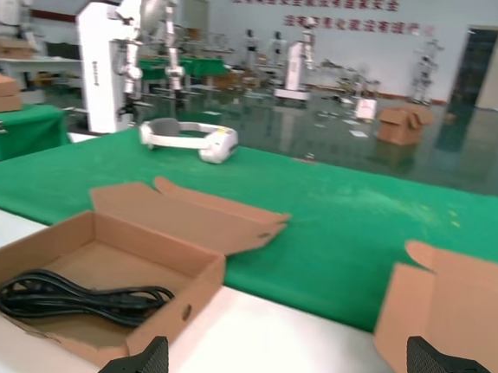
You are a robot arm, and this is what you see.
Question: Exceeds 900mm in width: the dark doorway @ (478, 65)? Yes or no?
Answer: no

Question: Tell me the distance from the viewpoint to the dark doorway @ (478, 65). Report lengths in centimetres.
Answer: Approximately 510.8cm.

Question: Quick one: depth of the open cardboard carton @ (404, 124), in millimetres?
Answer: About 3352mm from the camera.

